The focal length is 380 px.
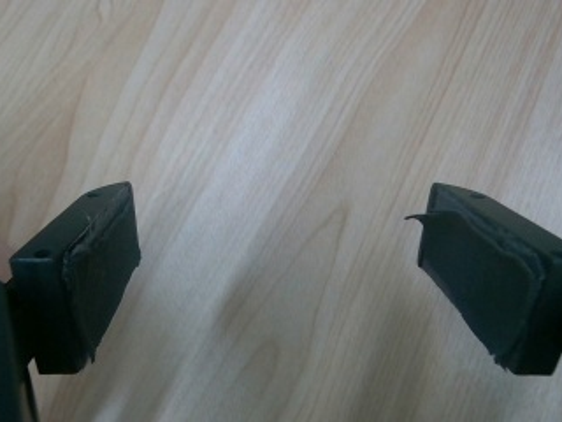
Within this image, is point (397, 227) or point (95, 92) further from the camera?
point (95, 92)

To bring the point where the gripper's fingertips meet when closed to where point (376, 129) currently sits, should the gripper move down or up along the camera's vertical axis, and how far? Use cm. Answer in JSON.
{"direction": "up", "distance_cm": 3.1}

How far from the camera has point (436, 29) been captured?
0.499 feet

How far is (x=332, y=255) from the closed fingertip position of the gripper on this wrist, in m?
0.024

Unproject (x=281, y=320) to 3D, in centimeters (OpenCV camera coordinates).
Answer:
(0.0, 3.5, 12.1)

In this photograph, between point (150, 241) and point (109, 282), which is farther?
point (150, 241)

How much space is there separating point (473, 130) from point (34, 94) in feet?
0.630

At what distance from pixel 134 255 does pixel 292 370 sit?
5.9 centimetres

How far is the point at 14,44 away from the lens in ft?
0.630

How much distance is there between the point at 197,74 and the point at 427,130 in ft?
0.315

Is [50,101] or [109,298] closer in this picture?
[109,298]

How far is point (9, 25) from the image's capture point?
0.199m

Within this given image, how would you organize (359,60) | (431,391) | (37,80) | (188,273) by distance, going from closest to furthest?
(431,391)
(188,273)
(359,60)
(37,80)

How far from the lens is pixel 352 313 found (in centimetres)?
11.9

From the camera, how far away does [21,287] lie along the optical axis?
0.063m

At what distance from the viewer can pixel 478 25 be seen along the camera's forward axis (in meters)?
0.150

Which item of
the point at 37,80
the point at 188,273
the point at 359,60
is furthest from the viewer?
the point at 37,80

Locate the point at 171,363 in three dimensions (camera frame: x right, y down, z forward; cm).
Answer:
(-3.6, 4.9, 12.1)

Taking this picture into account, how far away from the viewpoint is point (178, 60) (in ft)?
0.551

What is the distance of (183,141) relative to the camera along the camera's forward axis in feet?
0.495

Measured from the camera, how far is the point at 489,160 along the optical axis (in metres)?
0.130

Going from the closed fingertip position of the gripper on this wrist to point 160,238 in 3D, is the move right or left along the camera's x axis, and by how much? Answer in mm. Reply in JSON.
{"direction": "left", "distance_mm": 45}

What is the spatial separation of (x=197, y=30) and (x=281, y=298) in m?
0.127

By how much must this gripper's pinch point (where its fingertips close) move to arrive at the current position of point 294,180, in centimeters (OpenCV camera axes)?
(0.3, -1.3, 2.6)

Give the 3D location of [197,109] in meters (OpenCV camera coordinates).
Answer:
(-0.035, -0.042, 0.156)

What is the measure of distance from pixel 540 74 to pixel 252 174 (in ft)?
0.347

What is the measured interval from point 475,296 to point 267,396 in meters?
0.066
